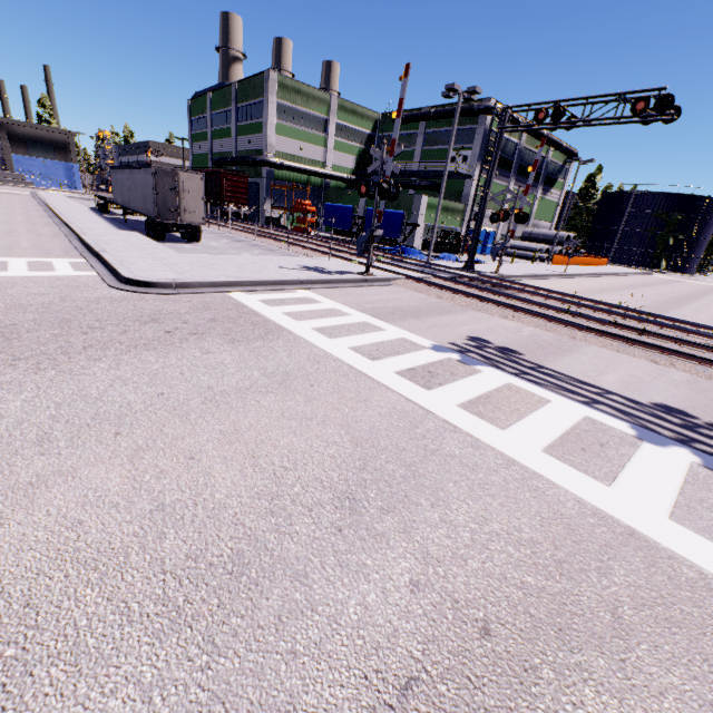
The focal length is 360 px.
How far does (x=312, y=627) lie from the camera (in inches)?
97.4

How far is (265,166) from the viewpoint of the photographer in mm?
38844

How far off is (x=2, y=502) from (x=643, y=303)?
1040 inches

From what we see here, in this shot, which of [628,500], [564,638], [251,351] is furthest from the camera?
[251,351]

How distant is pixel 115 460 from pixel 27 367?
117 inches

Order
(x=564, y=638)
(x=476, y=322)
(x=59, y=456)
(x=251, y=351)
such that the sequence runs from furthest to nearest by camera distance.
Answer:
(x=476, y=322), (x=251, y=351), (x=59, y=456), (x=564, y=638)

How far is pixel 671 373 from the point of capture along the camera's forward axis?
8844mm

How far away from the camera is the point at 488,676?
91.9 inches

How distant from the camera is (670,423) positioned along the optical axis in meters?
6.19

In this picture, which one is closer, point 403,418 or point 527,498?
point 527,498

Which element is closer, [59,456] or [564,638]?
[564,638]

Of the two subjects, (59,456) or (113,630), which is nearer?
(113,630)

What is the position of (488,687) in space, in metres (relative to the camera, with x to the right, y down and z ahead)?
(0.84, 2.12, 2.28)

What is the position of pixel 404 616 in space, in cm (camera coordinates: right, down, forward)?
(36, 191, 262)

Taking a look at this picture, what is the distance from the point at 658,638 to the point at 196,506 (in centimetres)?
390

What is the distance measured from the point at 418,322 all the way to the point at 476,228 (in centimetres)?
1431

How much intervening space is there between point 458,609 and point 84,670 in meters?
2.47

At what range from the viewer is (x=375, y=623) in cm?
255

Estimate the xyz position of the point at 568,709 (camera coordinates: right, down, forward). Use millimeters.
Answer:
(1324, 2200, 2225)

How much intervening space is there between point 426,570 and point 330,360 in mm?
4452

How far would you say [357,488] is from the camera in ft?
12.4

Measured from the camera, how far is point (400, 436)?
4.81 meters

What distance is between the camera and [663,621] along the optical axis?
2.84m
